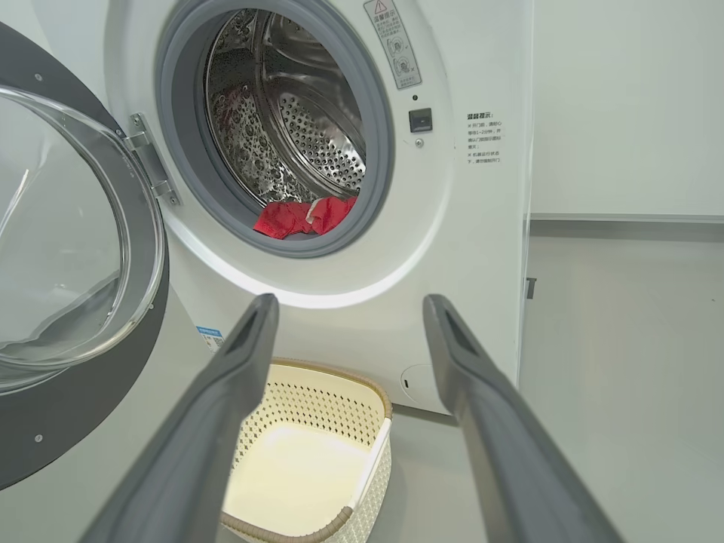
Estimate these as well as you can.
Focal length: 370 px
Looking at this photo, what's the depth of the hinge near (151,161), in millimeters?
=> 422 millimeters
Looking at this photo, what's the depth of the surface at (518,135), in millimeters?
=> 290 millimeters
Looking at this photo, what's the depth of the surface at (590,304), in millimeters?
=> 666 millimeters
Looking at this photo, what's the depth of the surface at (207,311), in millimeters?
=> 579 millimeters
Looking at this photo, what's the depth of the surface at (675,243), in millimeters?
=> 765 millimeters
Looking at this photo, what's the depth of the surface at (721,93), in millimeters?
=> 613 millimeters
